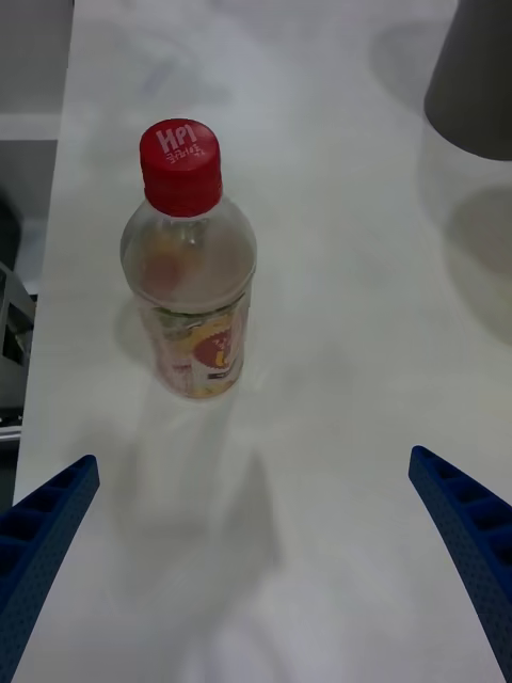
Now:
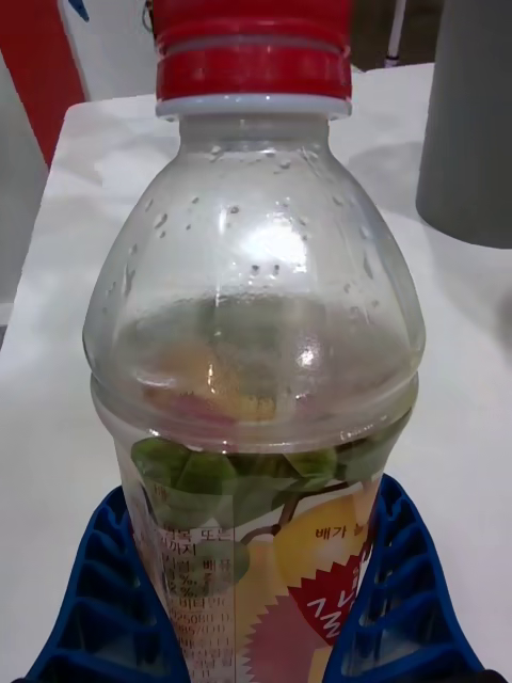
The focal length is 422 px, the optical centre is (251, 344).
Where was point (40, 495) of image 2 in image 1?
[97, 284]
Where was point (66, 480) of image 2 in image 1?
[116, 277]
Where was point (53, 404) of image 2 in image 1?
[102, 222]
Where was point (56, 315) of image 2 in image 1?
[99, 147]
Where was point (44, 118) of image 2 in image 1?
out of view
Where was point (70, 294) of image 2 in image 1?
[110, 129]
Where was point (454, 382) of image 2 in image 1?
[402, 256]
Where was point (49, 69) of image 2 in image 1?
out of view
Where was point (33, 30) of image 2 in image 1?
out of view
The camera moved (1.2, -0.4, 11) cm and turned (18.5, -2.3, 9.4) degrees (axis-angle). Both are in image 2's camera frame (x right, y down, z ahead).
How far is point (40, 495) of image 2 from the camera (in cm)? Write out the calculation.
Same point in image 1: (97, 284)
Lens distortion: small
Corrected for the turn = (97, 284) rotated by (-18.5, 2.3, -9.4) degrees = (117, 446)
Disparity in x = 117 − 40 = 77 px
Pixels from centre = 117 − 251 = -134 px
Depth = (focal length × move right − pixels from centre × move ahead) ÷ disparity = (422 × 1.2 − (-134) × 11) ÷ 77 = (506.4 − (-1474)) ÷ 77 = 1980.4 ÷ 77 = 25.7 cm
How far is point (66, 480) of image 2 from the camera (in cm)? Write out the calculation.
Same point in image 1: (116, 277)
Lens distortion: small
Corrected for the turn = (116, 277) rotated by (-18.5, 2.3, -9.4) degrees = (135, 436)
Disparity in x = 135 − 66 = 69 px
Pixels from centre = 135 − 251 = -116 px
Depth = (focal length × move right − pixels from centre × move ahead) ÷ disparity = (422 × 1.2 − (-116) × 11) ÷ 69 = (506.4 − (-1276)) ÷ 69 = 1782.4 ÷ 69 = 25.8 cm
